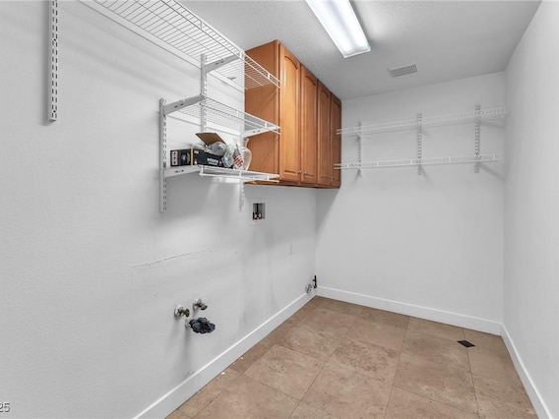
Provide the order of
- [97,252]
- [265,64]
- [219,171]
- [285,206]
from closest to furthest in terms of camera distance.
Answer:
[97,252]
[219,171]
[265,64]
[285,206]

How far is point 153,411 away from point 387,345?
187 centimetres

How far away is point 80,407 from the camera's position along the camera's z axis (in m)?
1.20

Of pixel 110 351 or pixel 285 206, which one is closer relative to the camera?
pixel 110 351

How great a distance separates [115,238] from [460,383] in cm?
240

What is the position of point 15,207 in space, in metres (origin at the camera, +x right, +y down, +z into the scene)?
(-1.00, -0.01, 0.99)

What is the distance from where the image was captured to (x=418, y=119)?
9.67 ft

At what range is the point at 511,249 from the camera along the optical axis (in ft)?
7.74

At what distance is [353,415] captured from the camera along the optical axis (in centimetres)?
164

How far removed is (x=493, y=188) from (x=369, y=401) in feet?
7.30

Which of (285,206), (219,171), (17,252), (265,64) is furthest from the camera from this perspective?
(285,206)

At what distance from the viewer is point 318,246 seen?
3565 millimetres

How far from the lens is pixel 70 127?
3.75ft

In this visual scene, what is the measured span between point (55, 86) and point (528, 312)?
2967mm

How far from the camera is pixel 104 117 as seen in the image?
128cm

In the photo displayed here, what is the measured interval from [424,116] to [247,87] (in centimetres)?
193

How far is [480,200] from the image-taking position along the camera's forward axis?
8.96ft

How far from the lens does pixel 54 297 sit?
1107 mm

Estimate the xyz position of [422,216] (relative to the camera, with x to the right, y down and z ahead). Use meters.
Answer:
(1.52, 0.08, 2.99)

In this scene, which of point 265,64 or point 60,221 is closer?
point 60,221

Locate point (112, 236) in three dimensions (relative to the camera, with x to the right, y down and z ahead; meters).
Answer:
(-0.82, 0.13, 1.32)

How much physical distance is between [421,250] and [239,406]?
2339 mm
